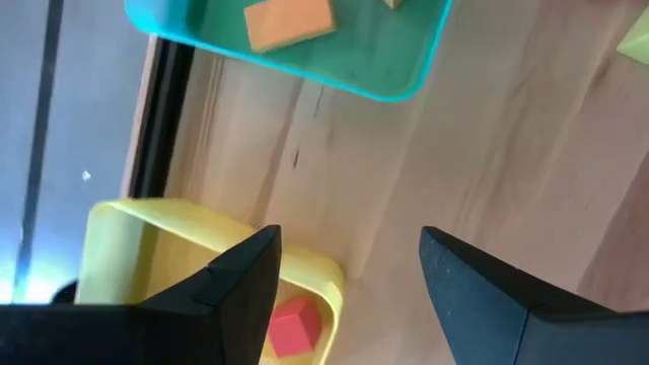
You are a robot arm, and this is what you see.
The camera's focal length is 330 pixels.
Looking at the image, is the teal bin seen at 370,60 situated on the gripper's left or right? right
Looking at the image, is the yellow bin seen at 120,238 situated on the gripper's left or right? left
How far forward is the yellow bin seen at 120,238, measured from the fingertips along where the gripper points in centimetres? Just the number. 13.4
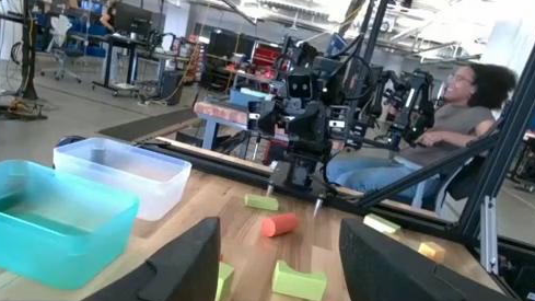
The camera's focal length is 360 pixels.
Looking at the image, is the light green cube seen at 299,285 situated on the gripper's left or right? right
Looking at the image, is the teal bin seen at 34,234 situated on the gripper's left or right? left
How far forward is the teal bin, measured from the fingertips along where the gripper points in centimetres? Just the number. 19.2
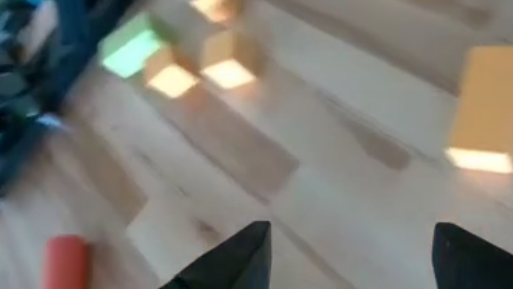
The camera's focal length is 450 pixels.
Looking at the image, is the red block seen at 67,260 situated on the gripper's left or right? left
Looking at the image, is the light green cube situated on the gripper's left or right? left
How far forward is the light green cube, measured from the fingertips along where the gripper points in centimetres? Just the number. 33.2
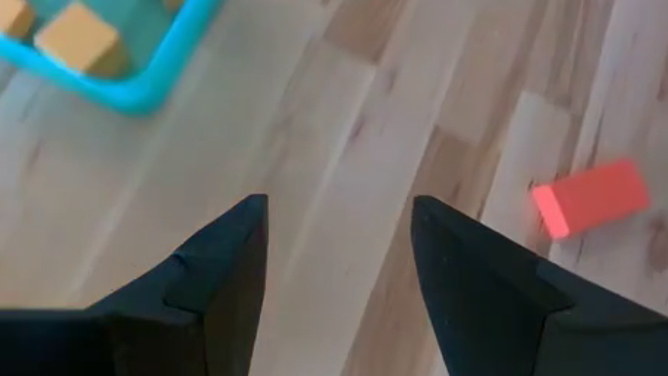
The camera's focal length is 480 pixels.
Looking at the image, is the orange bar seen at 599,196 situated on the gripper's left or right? right
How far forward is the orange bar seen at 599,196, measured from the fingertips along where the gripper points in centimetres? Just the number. 14.5
